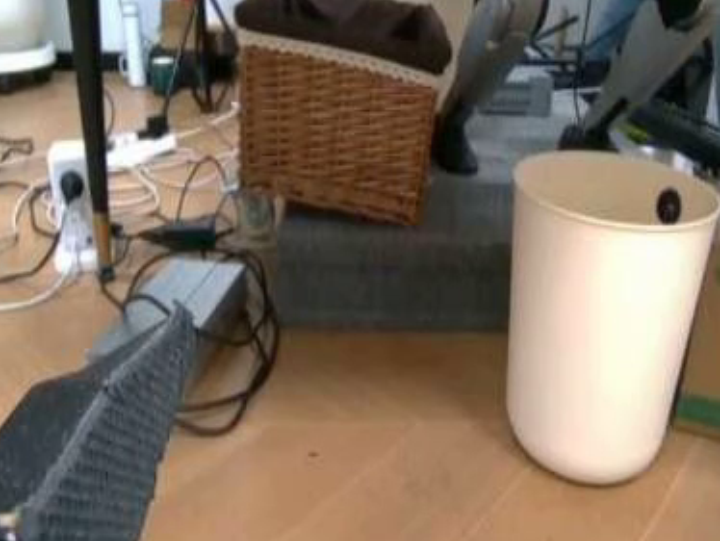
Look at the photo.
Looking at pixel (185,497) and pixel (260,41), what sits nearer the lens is pixel (185,497).
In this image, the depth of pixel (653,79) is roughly 1142 millimeters.
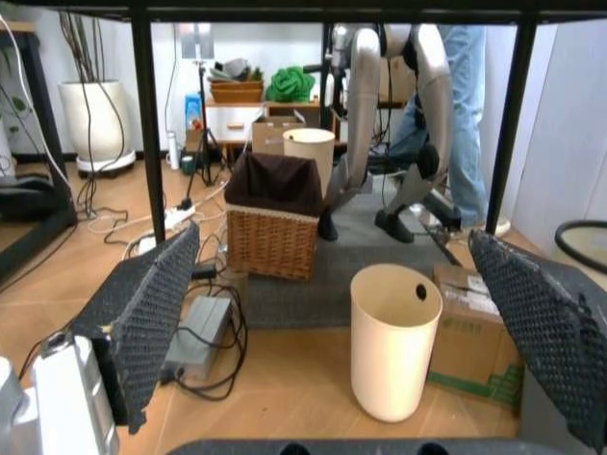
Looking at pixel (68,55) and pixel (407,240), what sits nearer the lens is pixel (407,240).
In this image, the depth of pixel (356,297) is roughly 832 millimeters.
